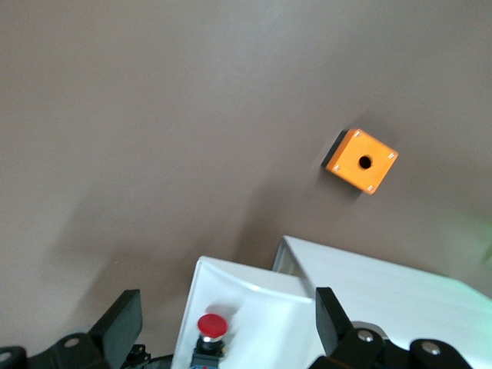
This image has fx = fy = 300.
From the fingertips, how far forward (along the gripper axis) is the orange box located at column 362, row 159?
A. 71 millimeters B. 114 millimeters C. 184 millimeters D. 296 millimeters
D
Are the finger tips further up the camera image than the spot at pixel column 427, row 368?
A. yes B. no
A
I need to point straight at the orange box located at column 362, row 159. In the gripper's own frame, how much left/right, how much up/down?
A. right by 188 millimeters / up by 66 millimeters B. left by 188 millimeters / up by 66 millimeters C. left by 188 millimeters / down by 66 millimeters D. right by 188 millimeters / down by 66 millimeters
A
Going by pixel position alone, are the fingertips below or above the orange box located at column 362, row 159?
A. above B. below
B
